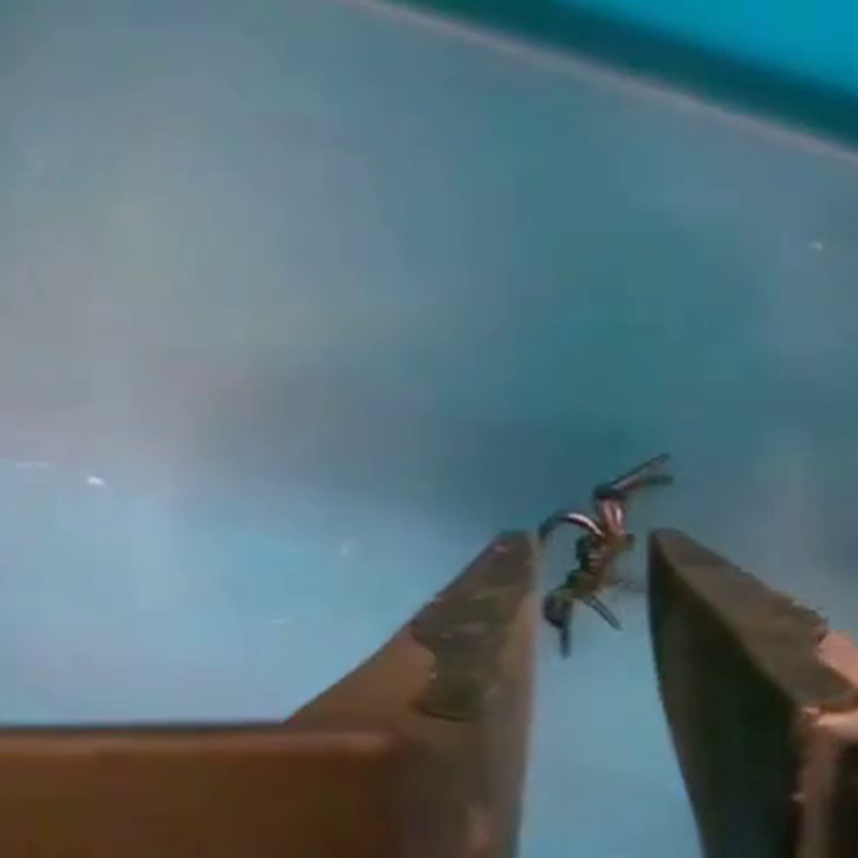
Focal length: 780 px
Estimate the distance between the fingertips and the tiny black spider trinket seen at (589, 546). Estimated at 0.026 m.
